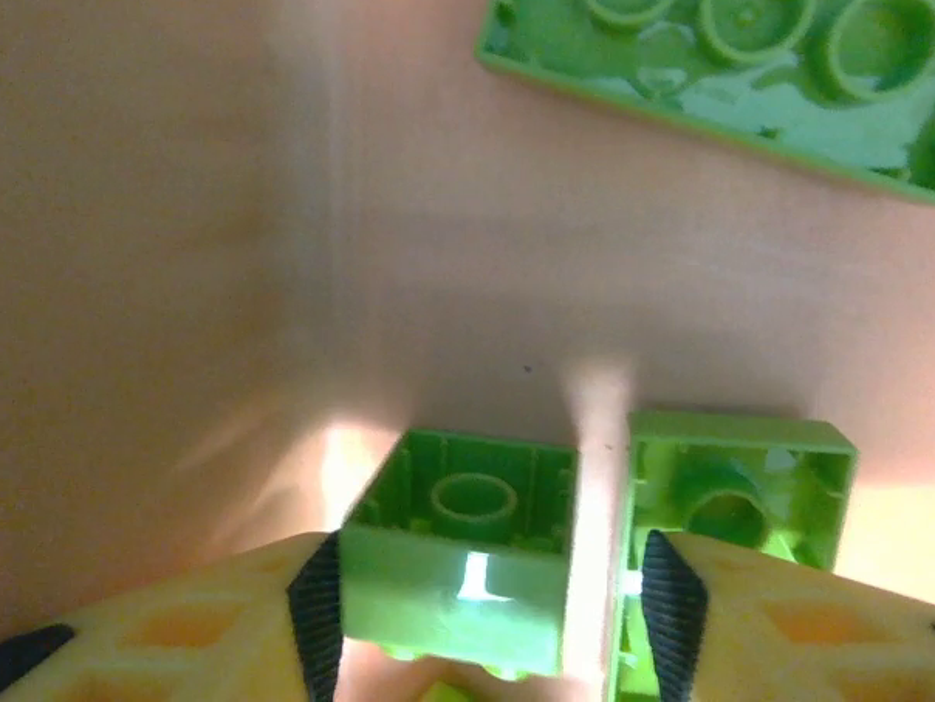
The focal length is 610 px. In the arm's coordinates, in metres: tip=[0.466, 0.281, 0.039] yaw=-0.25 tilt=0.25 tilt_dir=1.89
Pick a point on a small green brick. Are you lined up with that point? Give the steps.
Small green brick: pixel (460, 526)
Spot straight below the gripper: (494, 561)
Gap right in the picture: about -0.004 m
Gap up in the picture: about 0.008 m
Picture right, in the arm's axes = (cos(yaw), sin(yaw)) = (cos(-0.25), sin(-0.25)) = (0.969, -0.247)
Picture up, in the arm's axes = (-sin(yaw), cos(yaw)) = (0.247, 0.969)
Move = gap right * picture right + gap up * picture up = -0.004 * (0.969, -0.247) + 0.008 * (0.247, 0.969) = (-0.002, 0.009) m
Target = tip + move = (0.466, 0.281) + (-0.002, 0.009) = (0.464, 0.290) m
Distance to move = sqrt((-0.002)^2 + 0.009^2) = 0.009 m
Lined up (within 0.02 m)? 0.009 < 0.02, so yes
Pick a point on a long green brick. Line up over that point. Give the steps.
Long green brick: pixel (731, 50)
Spot straight below the gripper: (494, 561)
Gap right in the picture: about 0.032 m
Gap up in the picture: about 0.073 m
Picture right, in the arm's axes = (cos(yaw), sin(yaw)) = (cos(-0.25), sin(-0.25)) = (0.969, -0.247)
Picture up, in the arm's axes = (-sin(yaw), cos(yaw)) = (0.247, 0.969)
Move = gap right * picture right + gap up * picture up = 0.032 * (0.969, -0.247) + 0.073 * (0.247, 0.969) = (0.049, 0.063) m
Target = tip + move = (0.466, 0.281) + (0.049, 0.063) = (0.515, 0.344) m
Distance to move = sqrt(0.049^2 + 0.063^2) = 0.080 m
Lined up before the move (within 0.02 m)? 0.080 >= 0.02, so no
